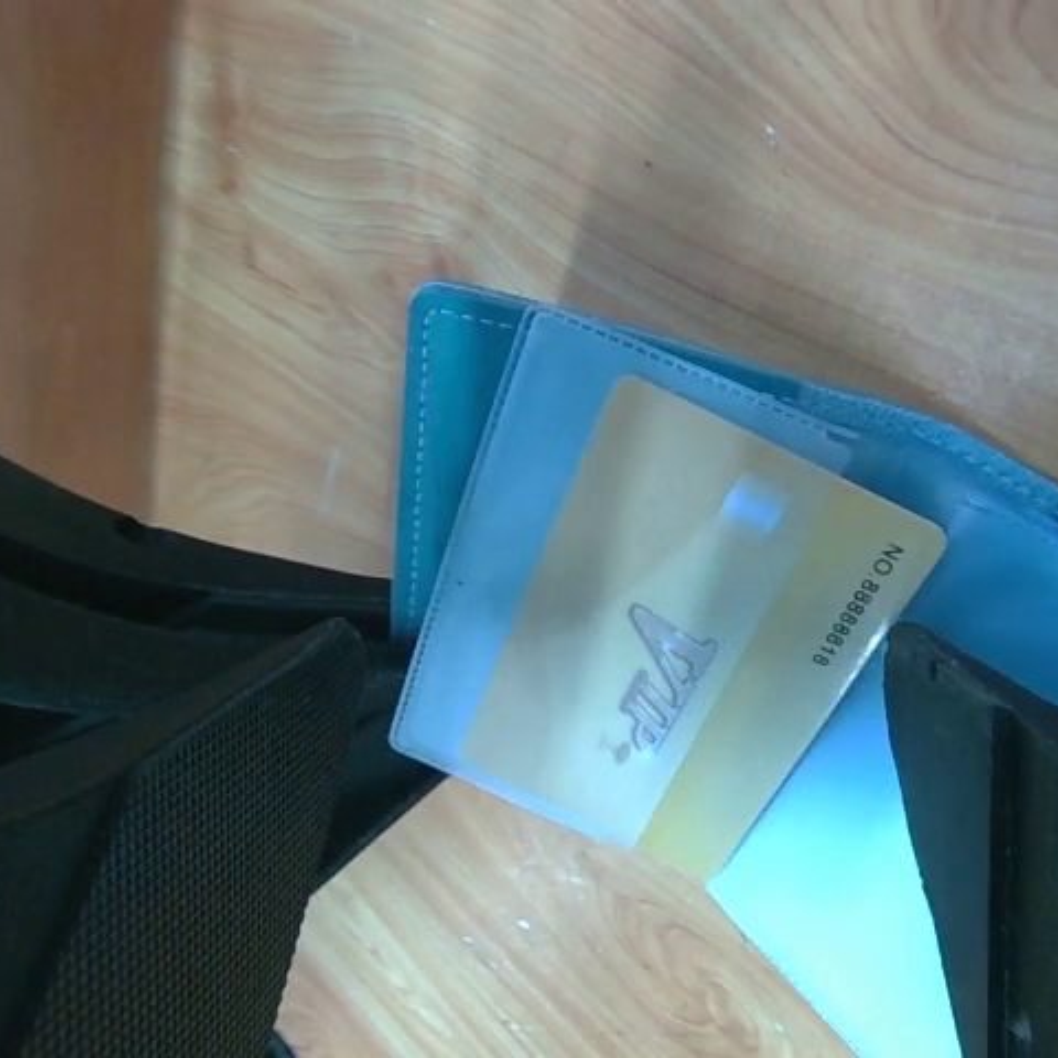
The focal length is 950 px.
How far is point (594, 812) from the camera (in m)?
0.171
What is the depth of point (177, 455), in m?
0.299
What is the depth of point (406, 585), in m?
0.168
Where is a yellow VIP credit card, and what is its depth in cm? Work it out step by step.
Pixel: (730, 571)
Edges: (539, 567), (827, 711)
Size in pixels = √((827 - 539)² + (711 - 567)²) = 322 px
Physical size ≈ 5.2 cm
Depth = focal length × physical size / size in pixels = 950 × 5.2 / 322 = 15.3 cm
